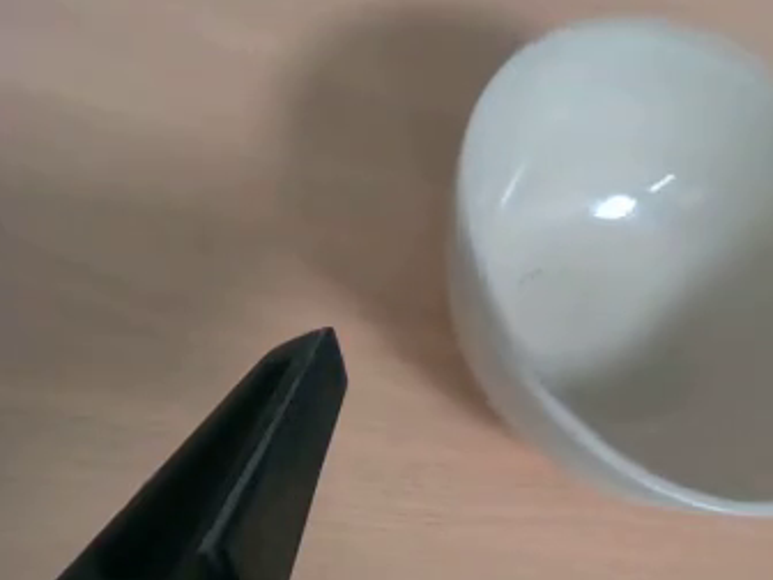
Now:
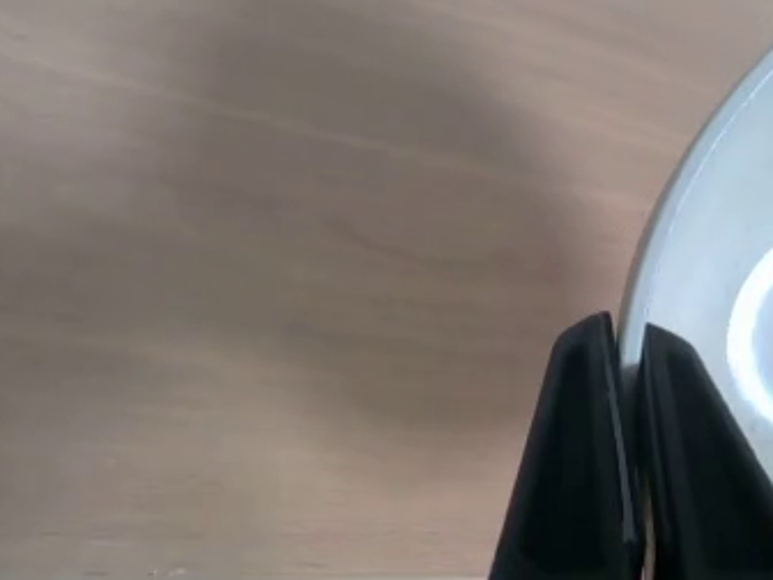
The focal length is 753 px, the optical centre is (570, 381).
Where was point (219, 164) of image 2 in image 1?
[191, 201]
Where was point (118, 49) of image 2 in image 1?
[80, 62]
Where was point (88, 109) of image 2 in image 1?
[39, 132]
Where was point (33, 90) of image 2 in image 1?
out of view
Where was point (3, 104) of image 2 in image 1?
out of view
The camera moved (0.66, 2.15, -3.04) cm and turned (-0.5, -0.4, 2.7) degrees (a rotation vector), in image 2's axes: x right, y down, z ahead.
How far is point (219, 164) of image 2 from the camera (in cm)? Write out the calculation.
Same point in image 1: (191, 201)
Lens distortion: small
With the camera's turn undone = (191, 201) rotated by (0.5, 0.4, -2.7) degrees = (189, 213)
Parallax in y = 213 - 164 = 49 px
Pixels from centre = 213 - 381 = -168 px
Depth = (focal length × move down - pixels from centre × move ahead) / parallax = (753 × 2.15 - (-168) × (-3.04)) / 49 = (1618.95 - 510.72) / 49 = 1108.23 / 49 = 22.6 cm
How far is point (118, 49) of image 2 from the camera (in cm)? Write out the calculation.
Same point in image 1: (80, 62)
Lens distortion: small
With the camera's turn undone = (80, 62) rotated by (0.5, 0.4, -2.7) degrees = (71, 79)
Parallax in x = 71 - 118 = -47 px
Pixels from centre = 71 - 570 = -499 px
Depth = (focal length × move right - pixels from centre × move ahead) / parallax = (753 × 0.66 - (-499) × (-3.04)) / (-47) = (496.98 - 1516.96) / (-47) = -1019.98 / (-47) = 21.7 cm
